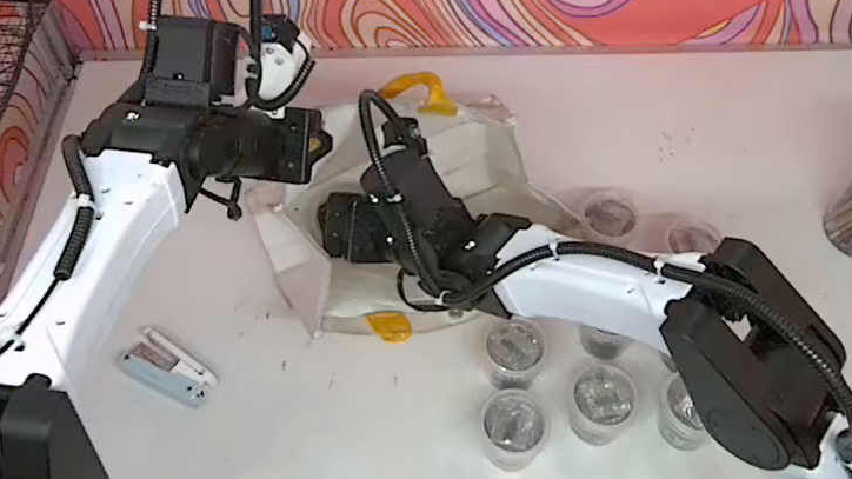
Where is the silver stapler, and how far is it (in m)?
(160, 366), 0.905 m
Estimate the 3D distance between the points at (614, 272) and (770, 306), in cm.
10.8
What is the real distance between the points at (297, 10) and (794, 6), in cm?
70.0
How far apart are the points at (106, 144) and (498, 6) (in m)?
0.727
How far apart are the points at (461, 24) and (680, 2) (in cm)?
30.9
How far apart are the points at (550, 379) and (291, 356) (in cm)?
28.0
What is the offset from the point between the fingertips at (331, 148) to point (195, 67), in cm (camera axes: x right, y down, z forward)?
-7.6, -6.4, -19.9
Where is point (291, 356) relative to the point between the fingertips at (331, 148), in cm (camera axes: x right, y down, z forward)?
-5.5, 22.6, 9.1
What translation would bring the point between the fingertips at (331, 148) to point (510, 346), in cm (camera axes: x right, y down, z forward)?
17.8, 20.2, 3.4
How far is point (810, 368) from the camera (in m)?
0.485
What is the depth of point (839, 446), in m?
0.582
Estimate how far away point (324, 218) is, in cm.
85.8
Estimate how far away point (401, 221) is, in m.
0.734
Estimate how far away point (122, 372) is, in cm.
91.1
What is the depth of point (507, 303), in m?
0.698
